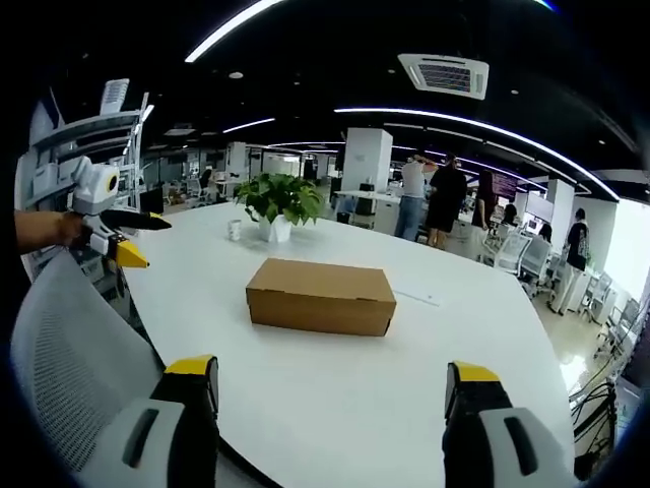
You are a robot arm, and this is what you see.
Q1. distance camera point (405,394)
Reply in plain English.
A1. Estimated at 29.6 cm.

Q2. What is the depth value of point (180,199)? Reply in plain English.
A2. 416.5 cm or so.

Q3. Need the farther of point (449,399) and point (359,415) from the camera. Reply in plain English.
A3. Point (359,415), I'd say.

